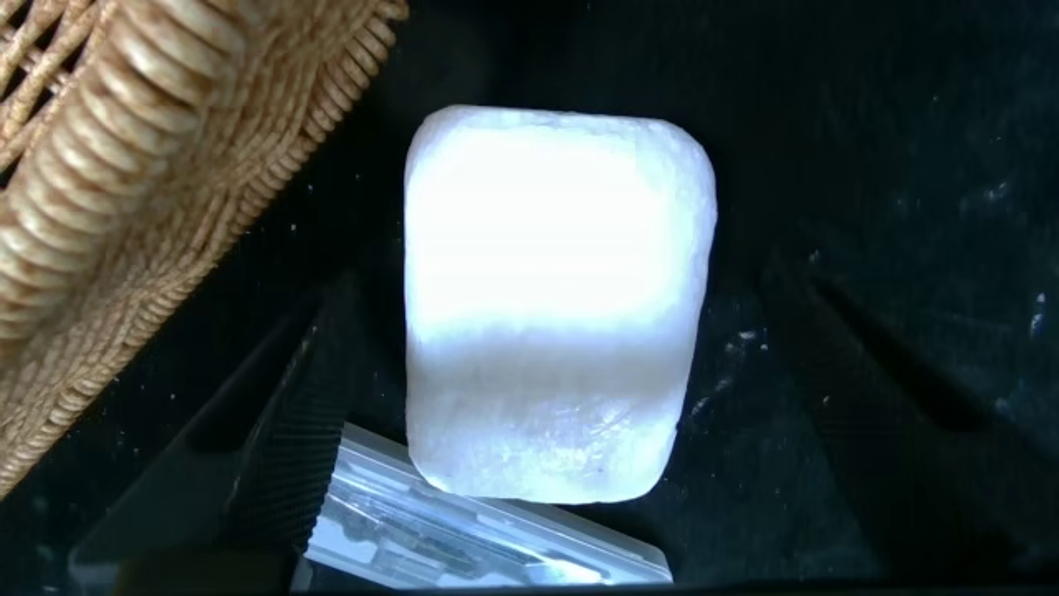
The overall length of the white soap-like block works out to 8 centimetres.
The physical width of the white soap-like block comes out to 6 centimetres.
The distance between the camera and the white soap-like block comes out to 10 centimetres.
